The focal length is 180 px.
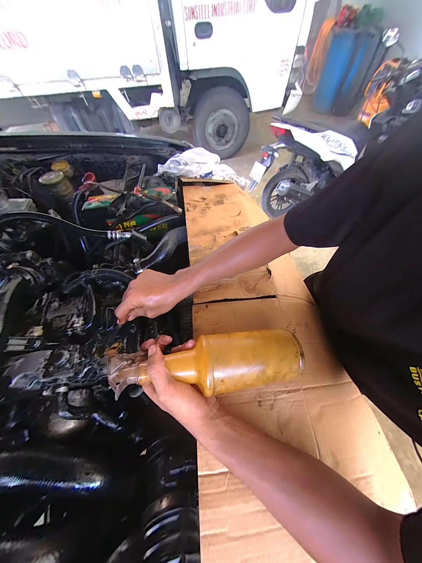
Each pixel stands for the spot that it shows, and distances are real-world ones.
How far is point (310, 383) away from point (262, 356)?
148mm

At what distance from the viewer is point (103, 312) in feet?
1.371

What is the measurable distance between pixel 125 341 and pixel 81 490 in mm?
256

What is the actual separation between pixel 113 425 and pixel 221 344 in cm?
32.7

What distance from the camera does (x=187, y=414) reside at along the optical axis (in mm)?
238

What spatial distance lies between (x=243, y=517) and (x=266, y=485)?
74 mm

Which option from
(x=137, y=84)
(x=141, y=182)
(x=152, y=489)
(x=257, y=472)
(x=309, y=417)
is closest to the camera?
(x=257, y=472)

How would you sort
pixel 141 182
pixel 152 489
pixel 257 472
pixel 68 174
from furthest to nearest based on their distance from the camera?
pixel 68 174 > pixel 141 182 > pixel 152 489 > pixel 257 472

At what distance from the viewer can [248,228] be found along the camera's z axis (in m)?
0.539

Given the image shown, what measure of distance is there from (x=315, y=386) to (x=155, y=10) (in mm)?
2648

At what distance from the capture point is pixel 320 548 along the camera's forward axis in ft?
0.657

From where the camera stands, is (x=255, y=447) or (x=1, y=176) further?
(x=1, y=176)

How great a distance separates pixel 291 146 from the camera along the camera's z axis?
1678 millimetres

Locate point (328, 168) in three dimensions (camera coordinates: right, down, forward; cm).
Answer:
(118.7, -114.4, 182.5)

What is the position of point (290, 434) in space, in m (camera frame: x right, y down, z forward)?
(0.134, 0.259, 0.305)

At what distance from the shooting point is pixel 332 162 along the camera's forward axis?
178.7cm

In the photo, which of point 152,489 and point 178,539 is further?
point 152,489

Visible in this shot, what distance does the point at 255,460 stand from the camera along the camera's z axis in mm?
238

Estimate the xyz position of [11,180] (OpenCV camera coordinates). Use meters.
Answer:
(-0.749, -0.380, 0.675)

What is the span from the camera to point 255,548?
0.231 metres

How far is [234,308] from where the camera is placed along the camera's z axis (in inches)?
15.98

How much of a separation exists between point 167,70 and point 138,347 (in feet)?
8.789

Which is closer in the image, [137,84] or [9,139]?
[9,139]
